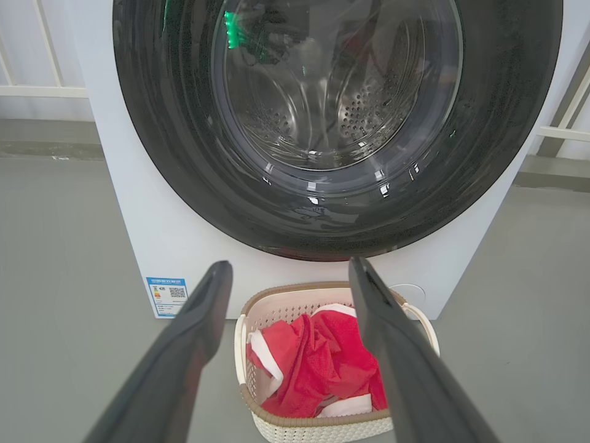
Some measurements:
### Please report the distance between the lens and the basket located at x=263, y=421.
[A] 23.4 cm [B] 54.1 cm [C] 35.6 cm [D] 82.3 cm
[C]

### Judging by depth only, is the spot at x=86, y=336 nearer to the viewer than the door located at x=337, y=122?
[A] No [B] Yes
[A]

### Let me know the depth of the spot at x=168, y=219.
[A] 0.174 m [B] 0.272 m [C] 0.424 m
[C]

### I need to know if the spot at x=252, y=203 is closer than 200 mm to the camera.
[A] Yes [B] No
[B]

